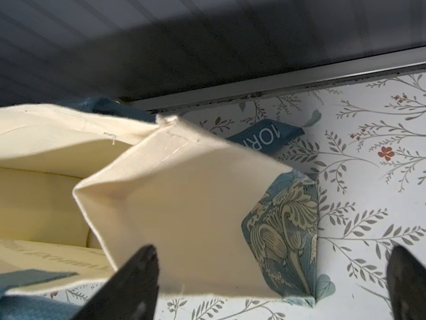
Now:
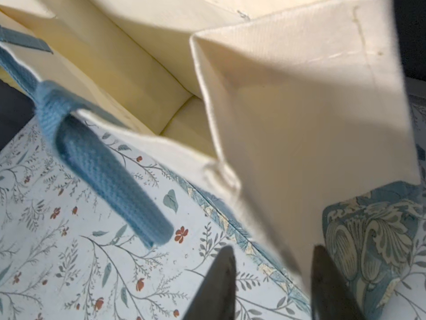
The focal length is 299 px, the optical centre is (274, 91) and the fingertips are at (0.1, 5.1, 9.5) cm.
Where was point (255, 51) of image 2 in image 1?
[123, 175]
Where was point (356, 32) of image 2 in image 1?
[178, 137]
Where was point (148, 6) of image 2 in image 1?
[21, 143]
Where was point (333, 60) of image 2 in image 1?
[177, 152]
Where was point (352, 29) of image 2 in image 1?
[174, 137]
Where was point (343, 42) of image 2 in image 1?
[174, 144]
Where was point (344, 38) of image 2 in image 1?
[174, 142]
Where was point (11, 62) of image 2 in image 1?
out of view
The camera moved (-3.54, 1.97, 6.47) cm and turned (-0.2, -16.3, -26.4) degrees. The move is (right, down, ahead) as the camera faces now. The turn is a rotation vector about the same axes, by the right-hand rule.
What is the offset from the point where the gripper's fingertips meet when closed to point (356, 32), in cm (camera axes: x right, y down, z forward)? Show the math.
Match in image 1: (178, 137)
Lens distortion: small
Without the rotation = (178, 137) rotated by (0.2, 16.3, 26.4) degrees = (254, 107)
Parallax in x = 254 − 356 = -102 px
Pixels from centre = 254 − 274 = -20 px
Depth = (focal length × move right − pixels from centre × move ahead) ÷ parallax = (299 × (-3.54) − (-20) × 6.47) ÷ (-102) = (-1058.46 − (-129.4)) ÷ (-102) = -929.06 ÷ (-102) = 9.1 cm
Right of the camera = (x − centre x) × depth ÷ focal length = (356 − 274) × 9.1 ÷ 299 = 2.5 cm
Down from the camera = (y − centre y) × depth ÷ focal length = (32 − 91) × 9.1 ÷ 299 = -1.8 cm
From the fingertips = (right, down, depth) − fingertips = (2.5, -1.8, 9.1) − (0.1, 5.1, 9.5) = (2.4, -6.9, -0.4) cm
Is that point where the fingertips would close? no
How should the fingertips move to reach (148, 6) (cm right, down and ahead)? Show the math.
Match in image 1: (21, 143)
Lens distortion: small, but non-square pixels can throw off triangulation
Depth ≈ 25.0 cm
Right of the camera ≈ -10.6 cm
Down from the camera ≈ -6.5 cm
From the fingertips = (right, down, depth) − fingertips = (-10.6, -6.5, 25.0) − (0.1, 5.1, 9.5) = (-10.7, -11.6, 15.5) cm
Is that point where the fingertips would close? no
